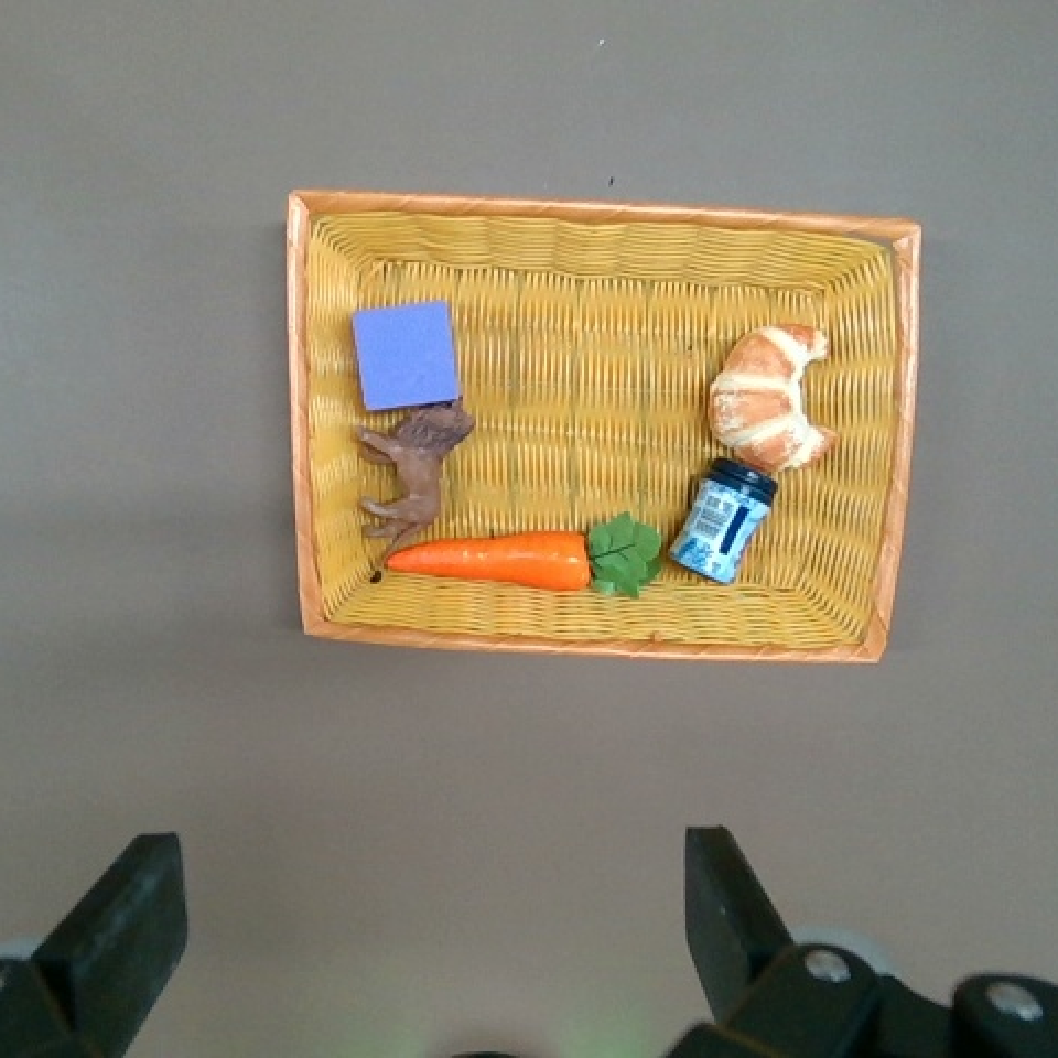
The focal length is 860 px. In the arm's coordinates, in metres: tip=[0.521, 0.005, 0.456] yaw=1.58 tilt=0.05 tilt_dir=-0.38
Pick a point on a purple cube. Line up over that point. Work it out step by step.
Purple cube: pixel (404, 340)
Spot straight below the gripper: (486, 510)
Offset right in the picture: about -0.048 m
Offset up in the picture: about 0.116 m
Picture right, in the arm's axes = (cos(yaw), sin(yaw)) = (cos(1.58), sin(1.58)) = (-0.009, 1.000)
Picture up, in the arm's axes = (-sin(yaw), cos(yaw)) = (-1.000, -0.009)
Move = offset right * picture right + offset up * picture up = -0.048 * (-0.009, 1.000) + 0.116 * (-1.000, -0.009) = (-0.116, -0.049) m
Goal = tip + move = (0.521, 0.005) + (-0.116, -0.049) = (0.405, -0.044) m
Length of the move = sqrt((-0.116)^2 + (-0.049)^2) = 0.126 m
Already lined up (within 0.02 m)? 0.126 >= 0.02, so no
